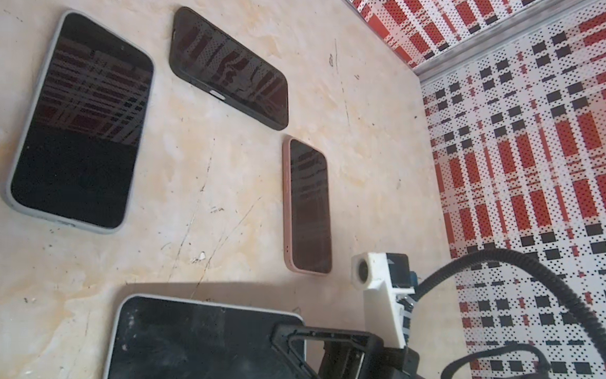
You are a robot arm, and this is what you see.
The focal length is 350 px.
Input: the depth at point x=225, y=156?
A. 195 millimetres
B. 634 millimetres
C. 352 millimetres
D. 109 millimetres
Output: C
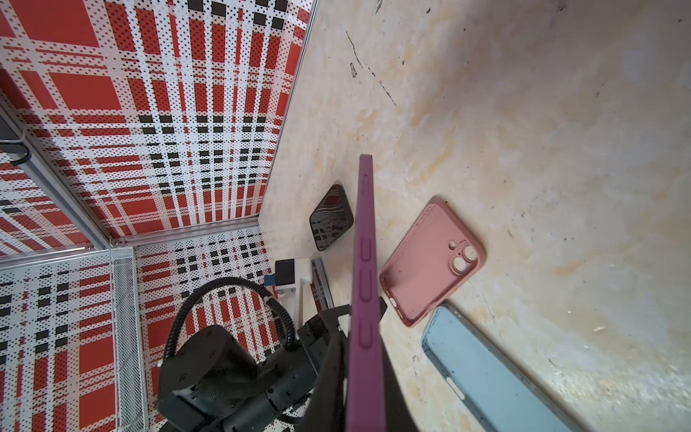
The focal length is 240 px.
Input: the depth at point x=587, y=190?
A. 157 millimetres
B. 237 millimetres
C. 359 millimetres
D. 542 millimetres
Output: A
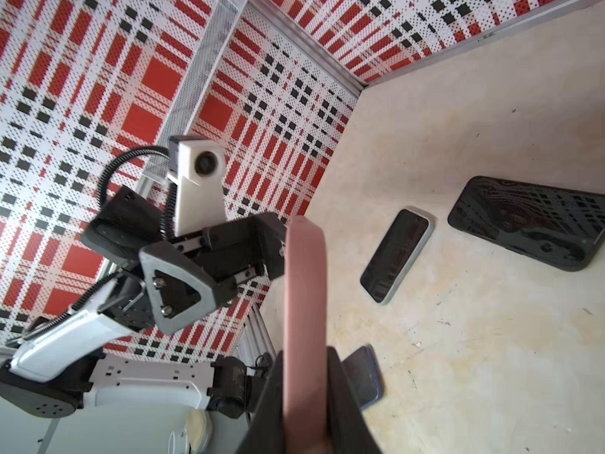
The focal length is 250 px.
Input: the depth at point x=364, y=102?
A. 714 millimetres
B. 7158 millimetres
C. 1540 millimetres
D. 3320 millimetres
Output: A
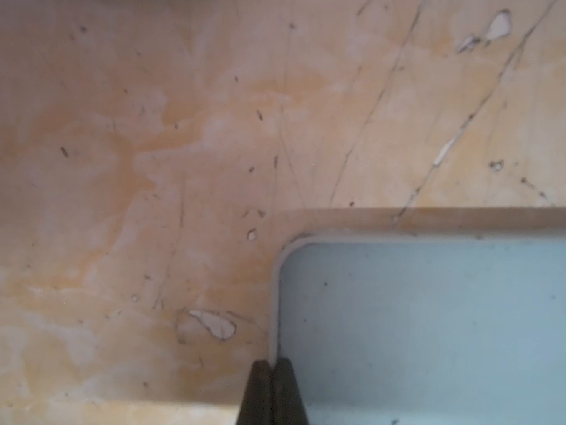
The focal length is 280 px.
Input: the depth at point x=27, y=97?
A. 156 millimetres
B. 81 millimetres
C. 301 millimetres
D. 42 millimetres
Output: B
